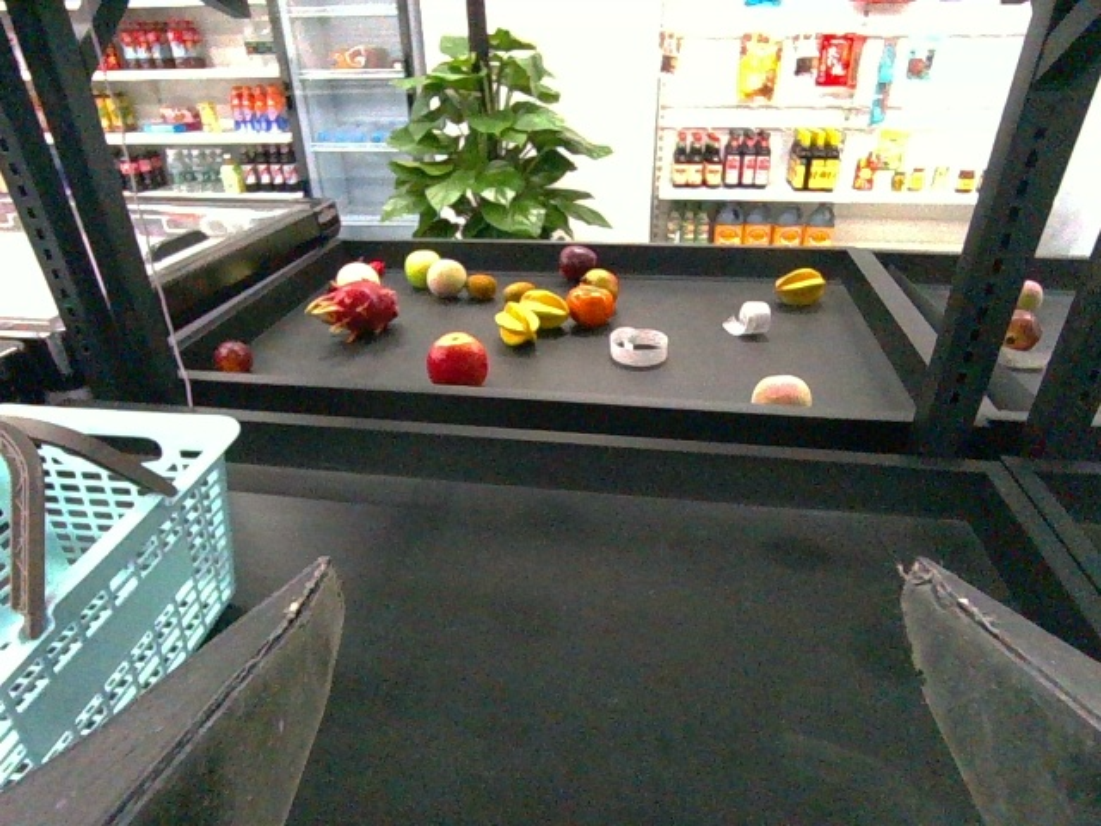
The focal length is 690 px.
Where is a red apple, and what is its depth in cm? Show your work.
Pixel: (456, 357)
Endpoints: (427, 359), (487, 359)
Apparent span = 487 − 427 = 60 px
True span ≈ 9.3 cm
Distance = focal length × true span ÷ apparent span = 690 × 9.3 ÷ 60 = 107.0 cm
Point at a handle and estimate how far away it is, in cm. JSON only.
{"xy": [21, 434], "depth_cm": 44.3}
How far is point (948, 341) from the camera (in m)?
0.72
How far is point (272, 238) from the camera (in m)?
1.40
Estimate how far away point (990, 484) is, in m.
0.74
